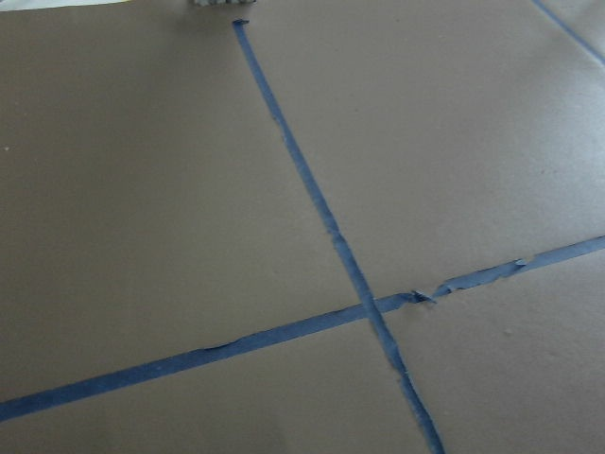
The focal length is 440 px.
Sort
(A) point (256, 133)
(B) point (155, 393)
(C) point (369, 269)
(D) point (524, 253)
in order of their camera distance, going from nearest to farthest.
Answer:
(B) point (155, 393), (C) point (369, 269), (D) point (524, 253), (A) point (256, 133)

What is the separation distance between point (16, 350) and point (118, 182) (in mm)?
132

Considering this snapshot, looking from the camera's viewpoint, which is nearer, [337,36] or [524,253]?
[524,253]

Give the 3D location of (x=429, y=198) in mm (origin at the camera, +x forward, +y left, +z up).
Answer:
(349, -100, 25)

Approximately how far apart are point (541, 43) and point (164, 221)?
1.554 feet

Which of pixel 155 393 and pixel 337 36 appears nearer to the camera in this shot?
pixel 155 393

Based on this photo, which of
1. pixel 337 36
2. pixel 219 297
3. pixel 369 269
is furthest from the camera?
pixel 337 36

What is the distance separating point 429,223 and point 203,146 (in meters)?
0.188

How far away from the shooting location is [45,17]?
43.5 cm

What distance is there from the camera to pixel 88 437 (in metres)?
0.227

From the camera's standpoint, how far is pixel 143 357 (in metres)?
0.254

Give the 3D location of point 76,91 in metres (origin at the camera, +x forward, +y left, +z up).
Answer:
(0.377, 0.195, 0.119)

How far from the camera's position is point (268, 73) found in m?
0.420

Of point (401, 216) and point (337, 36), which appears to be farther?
point (337, 36)

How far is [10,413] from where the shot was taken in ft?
0.753

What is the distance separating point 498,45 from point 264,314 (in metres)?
0.419

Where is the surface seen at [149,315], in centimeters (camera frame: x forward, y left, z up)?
(26.9, 9.3, -5.2)

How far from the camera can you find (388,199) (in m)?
0.344

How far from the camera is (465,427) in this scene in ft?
0.818

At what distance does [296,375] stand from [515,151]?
28.2 centimetres

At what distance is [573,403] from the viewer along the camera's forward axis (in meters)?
0.264

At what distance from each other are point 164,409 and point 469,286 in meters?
0.210

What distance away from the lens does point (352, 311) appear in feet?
0.932
